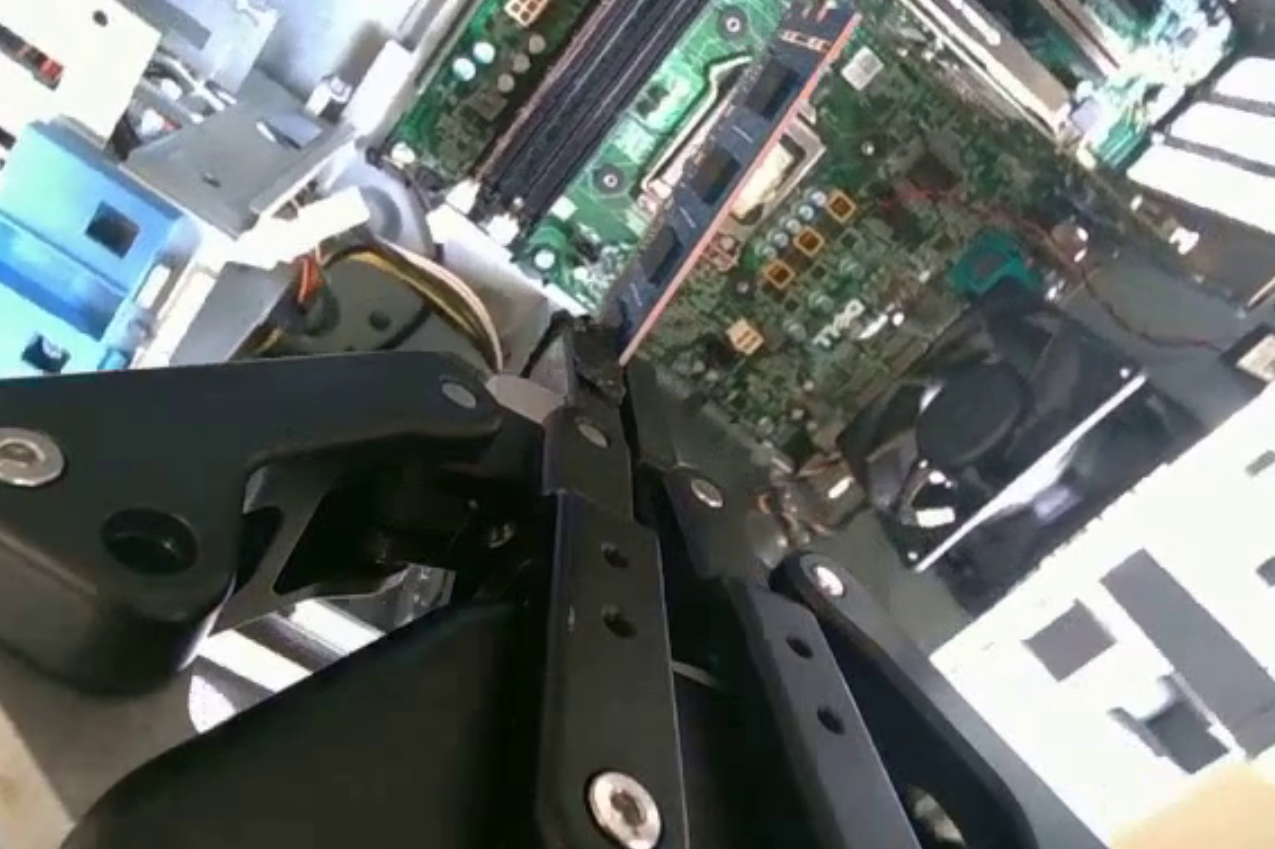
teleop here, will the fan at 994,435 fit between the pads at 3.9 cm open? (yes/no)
No
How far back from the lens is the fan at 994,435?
Approx. 29.4 cm
